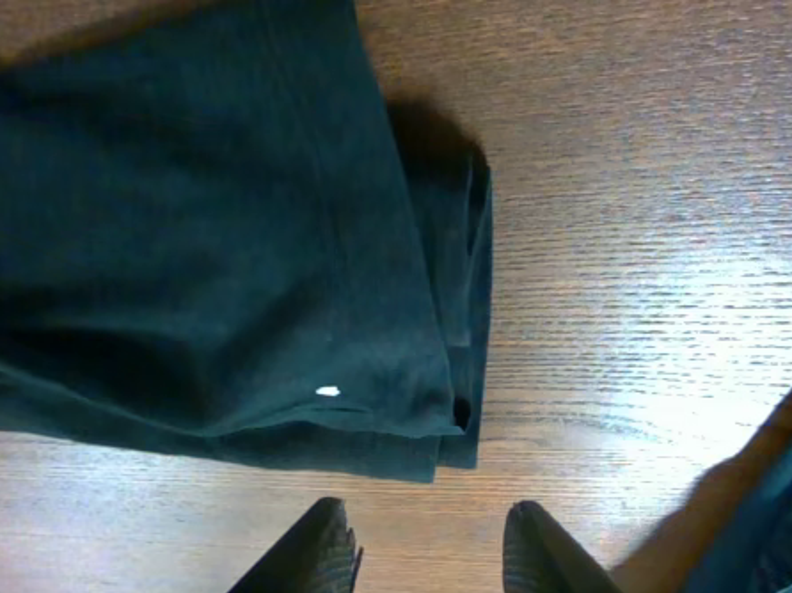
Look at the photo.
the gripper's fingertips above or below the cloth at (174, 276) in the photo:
below
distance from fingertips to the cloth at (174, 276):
12.8 cm
